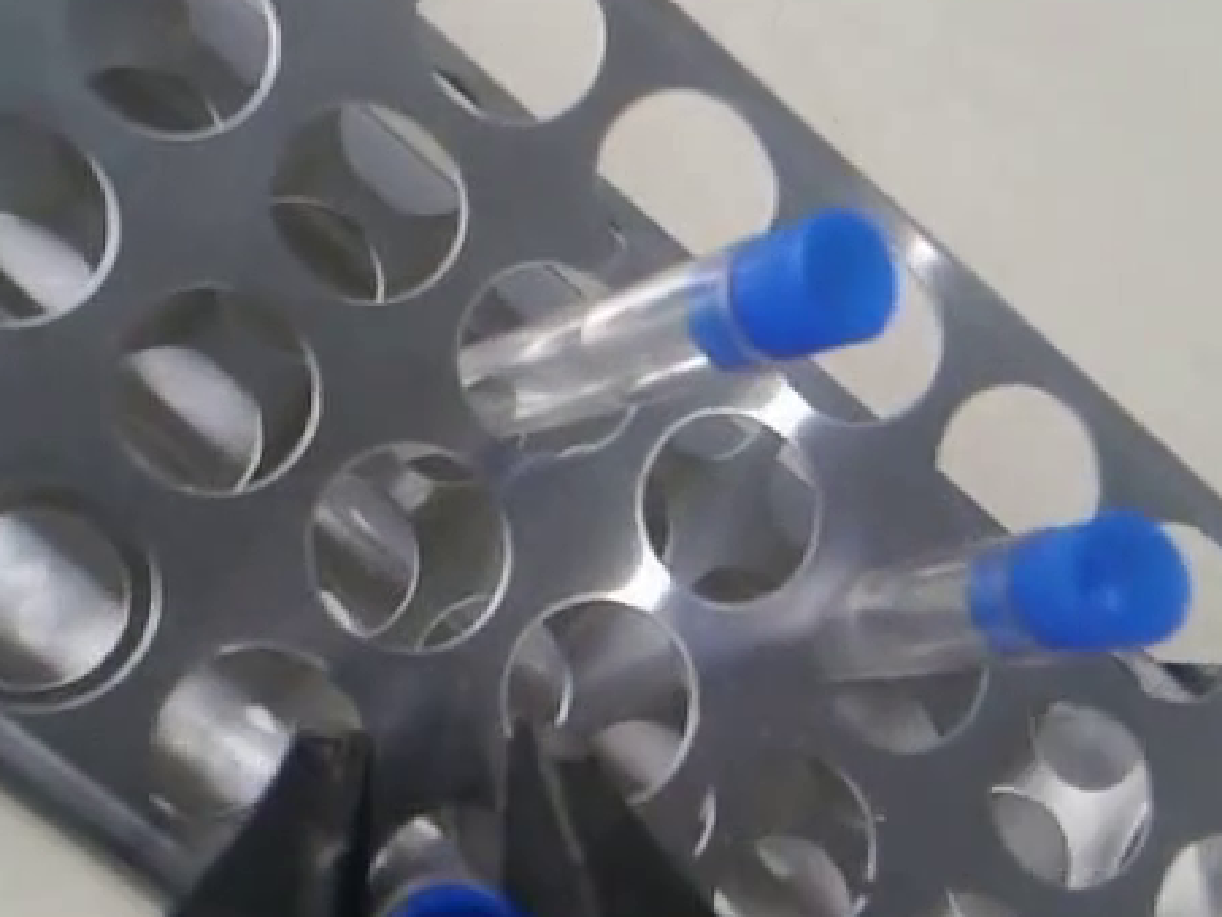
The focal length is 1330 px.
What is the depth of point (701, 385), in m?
0.144
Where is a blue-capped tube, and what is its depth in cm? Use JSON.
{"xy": [809, 290], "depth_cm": 11.5}
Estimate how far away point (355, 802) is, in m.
0.099
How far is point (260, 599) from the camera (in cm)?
13.2
